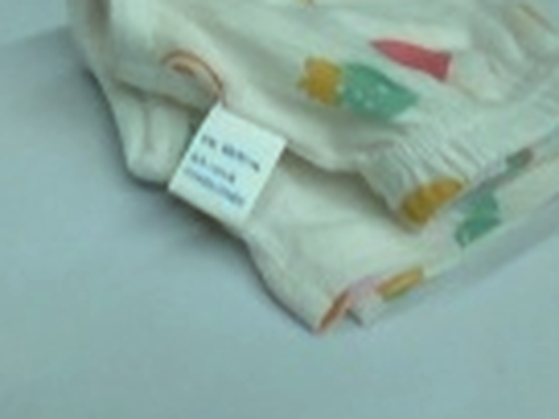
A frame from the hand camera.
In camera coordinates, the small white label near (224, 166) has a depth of 22 cm.
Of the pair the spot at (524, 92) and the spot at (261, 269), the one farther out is the spot at (524, 92).
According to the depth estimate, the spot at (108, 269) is 21 cm from the camera.
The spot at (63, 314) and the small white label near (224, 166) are 5 cm apart.
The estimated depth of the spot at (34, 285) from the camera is 20 cm.
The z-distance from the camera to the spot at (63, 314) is 20 cm.
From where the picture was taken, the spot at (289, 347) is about 20 cm away.
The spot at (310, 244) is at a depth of 22 cm.
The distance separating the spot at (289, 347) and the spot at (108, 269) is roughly 5 cm.
